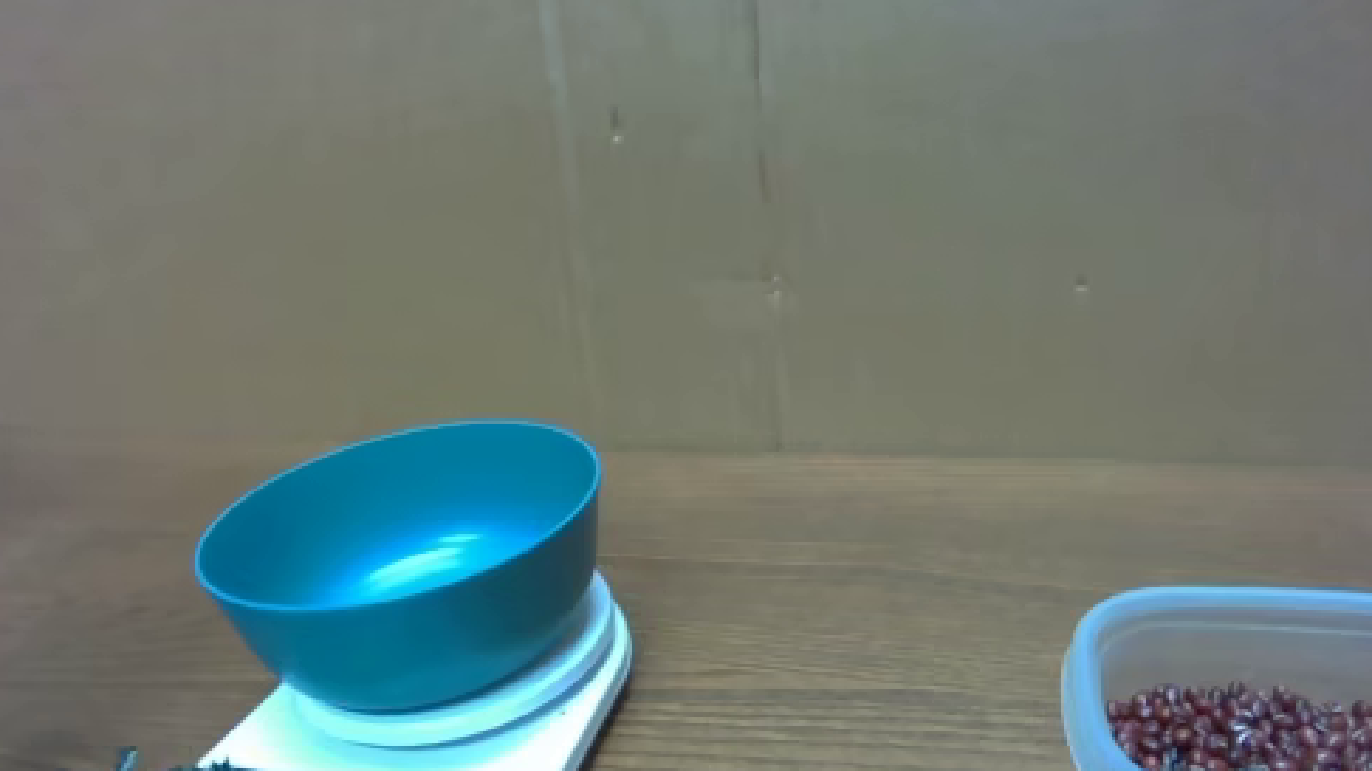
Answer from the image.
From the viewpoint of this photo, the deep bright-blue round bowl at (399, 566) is 45.7 centimeters away.
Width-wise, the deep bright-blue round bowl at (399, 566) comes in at 13.7 centimeters.
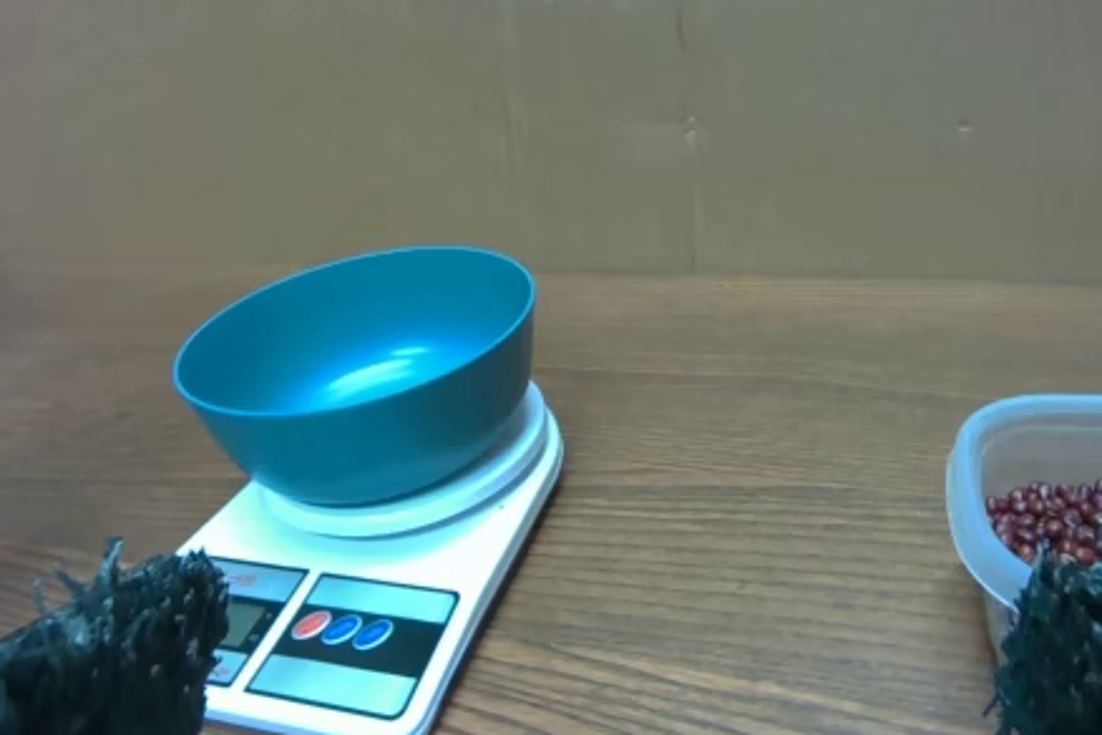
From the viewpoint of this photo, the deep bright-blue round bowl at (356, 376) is 45.5 centimeters away.
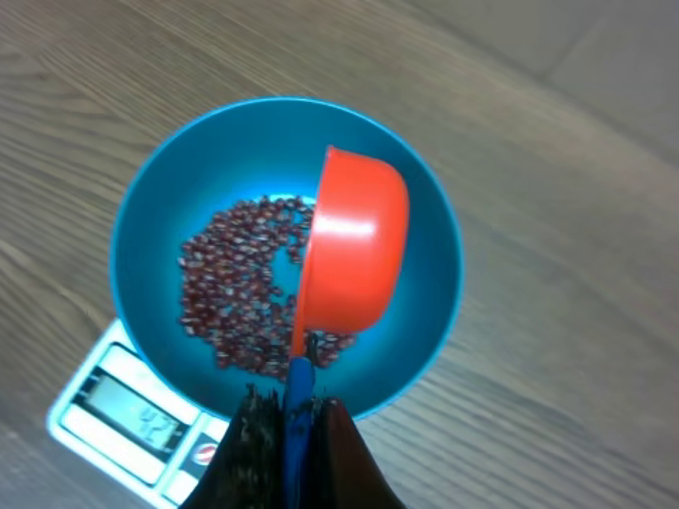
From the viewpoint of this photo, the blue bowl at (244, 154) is 27.0 centimeters away.
